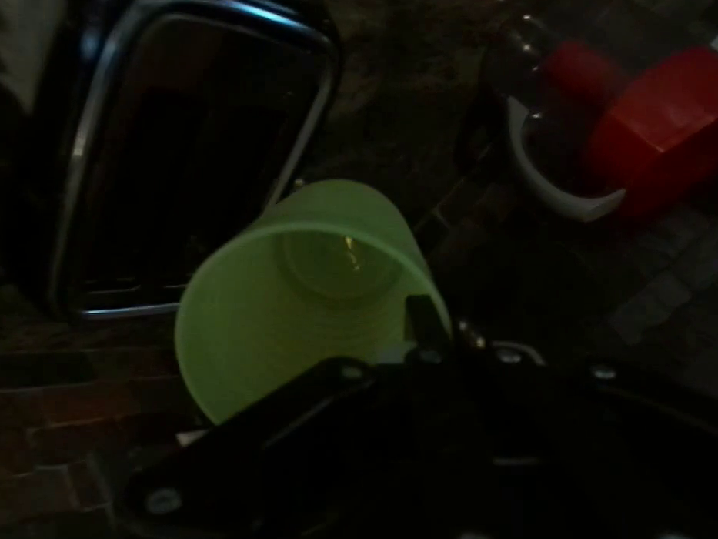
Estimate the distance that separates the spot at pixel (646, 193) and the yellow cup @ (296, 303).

Close to 51.0 cm.

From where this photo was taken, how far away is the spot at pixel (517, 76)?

68.3 cm from the camera.

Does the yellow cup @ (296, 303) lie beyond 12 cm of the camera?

yes

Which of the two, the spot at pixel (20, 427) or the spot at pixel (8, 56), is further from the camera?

That's the spot at pixel (20, 427).

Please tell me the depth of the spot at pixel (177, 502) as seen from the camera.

It's about 8.3 cm away.

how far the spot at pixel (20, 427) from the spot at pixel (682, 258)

Somewhere around 75.3 cm.

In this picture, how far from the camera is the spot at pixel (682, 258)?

I'd estimate 70.0 cm.

